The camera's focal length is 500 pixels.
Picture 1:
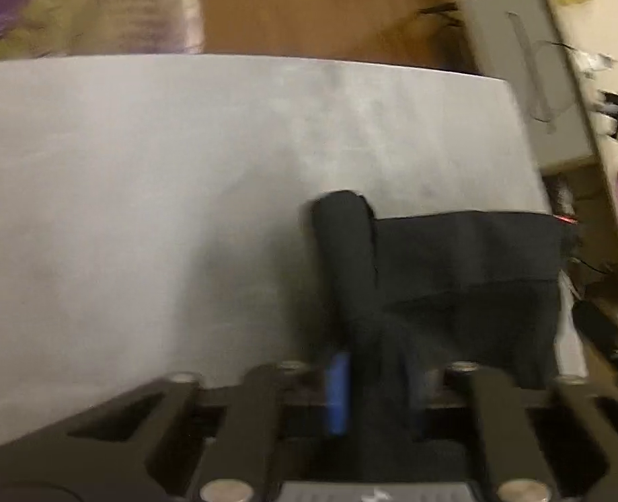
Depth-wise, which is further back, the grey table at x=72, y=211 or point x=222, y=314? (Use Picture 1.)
Point x=222, y=314
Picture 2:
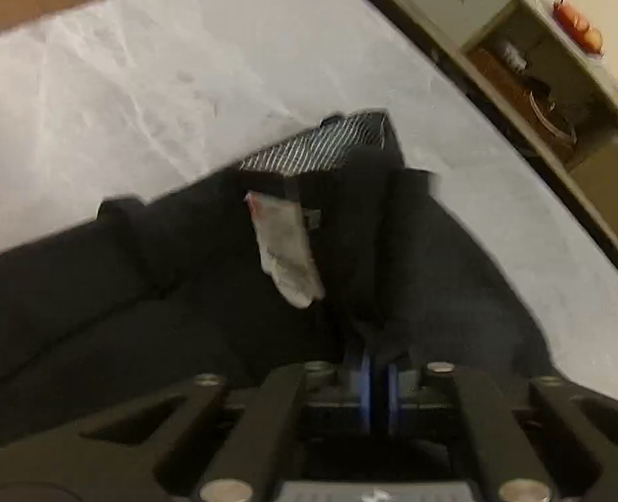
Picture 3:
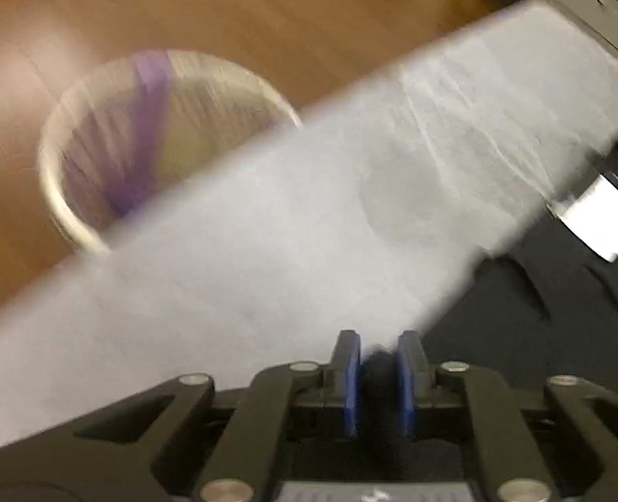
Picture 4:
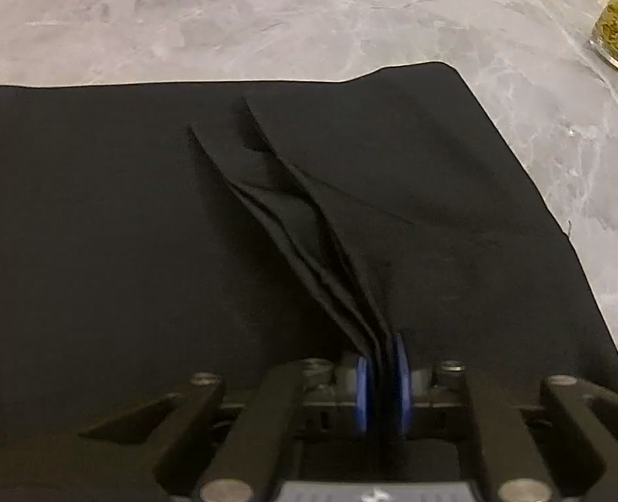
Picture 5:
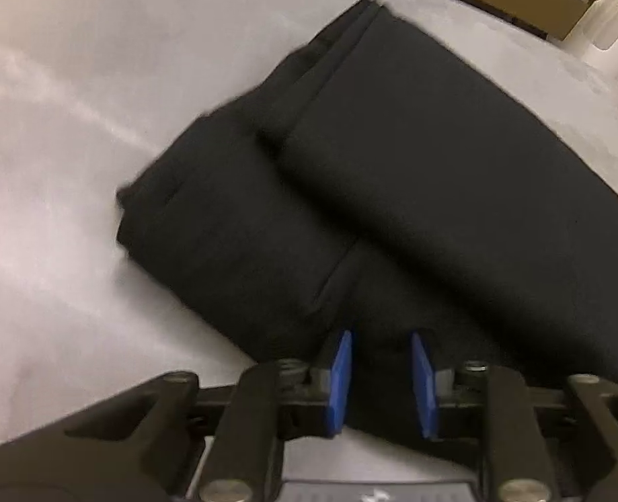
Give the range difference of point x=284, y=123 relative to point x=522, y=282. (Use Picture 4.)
0.03 meters
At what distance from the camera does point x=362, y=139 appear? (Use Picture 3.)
0.28 meters
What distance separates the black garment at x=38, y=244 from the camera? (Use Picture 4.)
0.17 meters
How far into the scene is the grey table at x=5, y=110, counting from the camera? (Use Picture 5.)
0.18 meters
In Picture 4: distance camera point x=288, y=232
0.18 meters
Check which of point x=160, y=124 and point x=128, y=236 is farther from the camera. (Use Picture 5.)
Point x=160, y=124
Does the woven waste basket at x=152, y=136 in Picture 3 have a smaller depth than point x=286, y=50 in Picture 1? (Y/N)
Y
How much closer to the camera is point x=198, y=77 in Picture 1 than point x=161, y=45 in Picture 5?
0.07 meters
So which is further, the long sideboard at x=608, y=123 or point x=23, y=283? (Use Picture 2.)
The long sideboard at x=608, y=123
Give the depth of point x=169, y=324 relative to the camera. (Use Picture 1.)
0.14 meters
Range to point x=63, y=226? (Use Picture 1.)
0.12 meters
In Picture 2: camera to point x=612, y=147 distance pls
1.27 meters
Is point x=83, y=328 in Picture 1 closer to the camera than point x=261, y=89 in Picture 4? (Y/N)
Y
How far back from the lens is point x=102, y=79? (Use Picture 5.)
0.21 meters
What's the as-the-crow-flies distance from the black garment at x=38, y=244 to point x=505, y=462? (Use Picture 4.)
0.17 meters
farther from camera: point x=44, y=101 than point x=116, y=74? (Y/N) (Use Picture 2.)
N
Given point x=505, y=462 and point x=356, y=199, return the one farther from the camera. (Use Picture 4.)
Point x=356, y=199
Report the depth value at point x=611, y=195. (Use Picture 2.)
1.34 meters
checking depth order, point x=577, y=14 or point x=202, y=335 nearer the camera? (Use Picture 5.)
Point x=202, y=335
